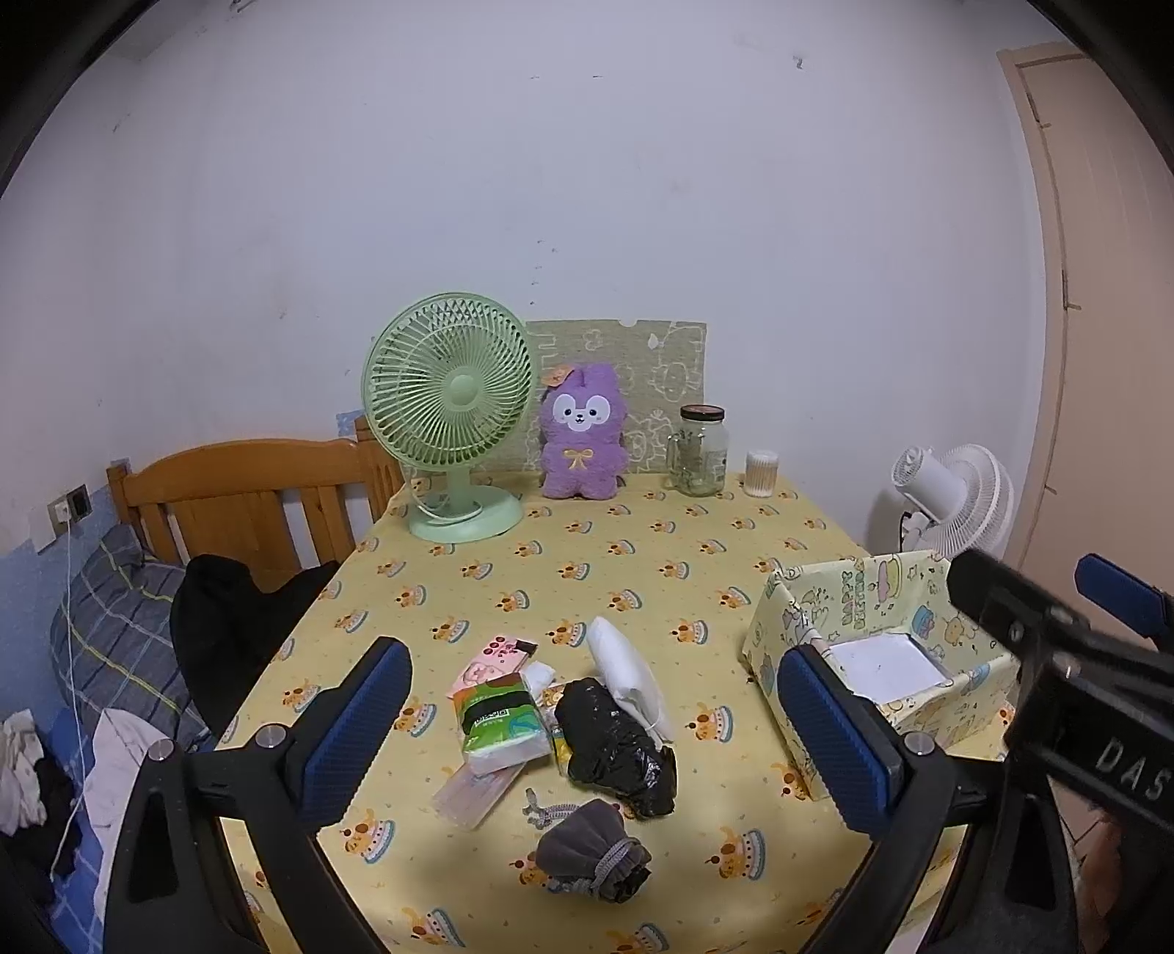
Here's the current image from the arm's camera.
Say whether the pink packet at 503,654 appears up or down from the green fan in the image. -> down
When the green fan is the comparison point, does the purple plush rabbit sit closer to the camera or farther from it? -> farther
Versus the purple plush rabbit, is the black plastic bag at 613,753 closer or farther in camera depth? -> closer
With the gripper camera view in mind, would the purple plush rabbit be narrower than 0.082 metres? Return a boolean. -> false
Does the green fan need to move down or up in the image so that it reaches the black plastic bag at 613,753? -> down
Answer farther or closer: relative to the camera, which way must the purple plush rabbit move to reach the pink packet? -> closer
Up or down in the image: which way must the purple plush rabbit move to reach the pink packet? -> down
